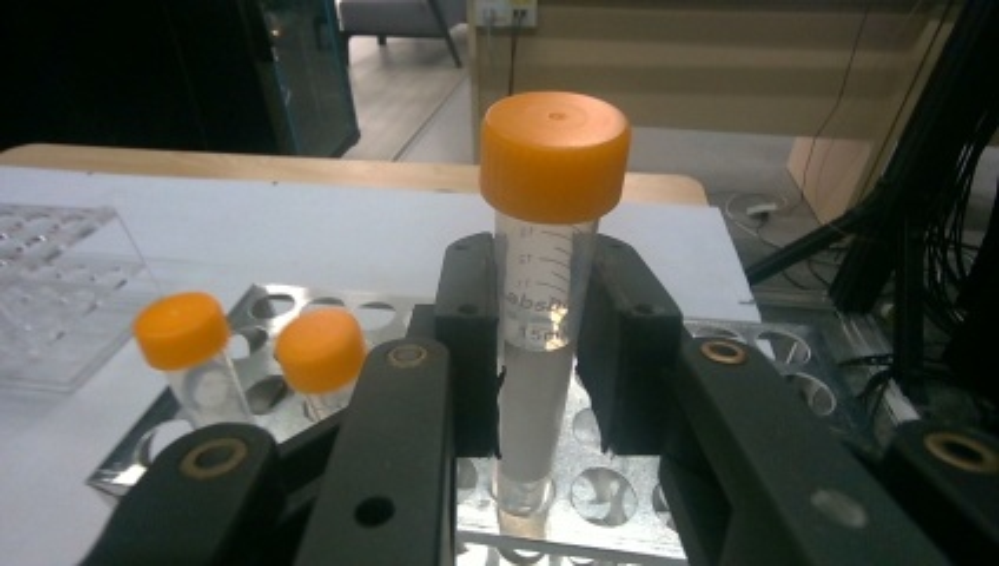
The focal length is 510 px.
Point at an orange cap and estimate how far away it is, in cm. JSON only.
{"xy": [321, 340], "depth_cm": 12.3}
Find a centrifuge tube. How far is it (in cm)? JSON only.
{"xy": [557, 135], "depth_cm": 6.1}
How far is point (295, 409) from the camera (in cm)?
17.5
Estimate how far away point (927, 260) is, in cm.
124.1
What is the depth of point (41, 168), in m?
0.570
